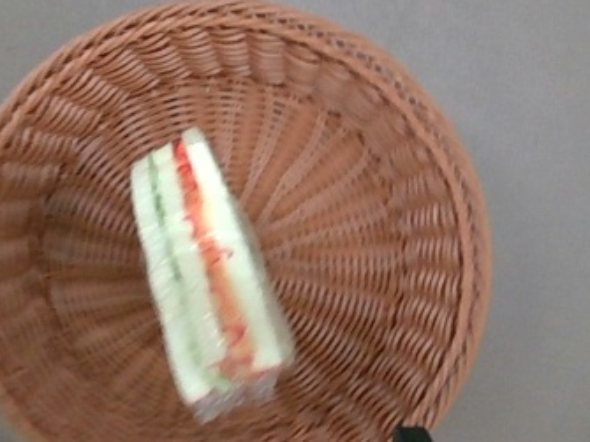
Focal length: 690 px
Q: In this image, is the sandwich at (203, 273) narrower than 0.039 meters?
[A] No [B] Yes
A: [A] No
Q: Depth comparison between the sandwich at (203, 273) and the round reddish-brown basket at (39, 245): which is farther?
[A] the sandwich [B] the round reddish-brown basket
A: [B] the round reddish-brown basket
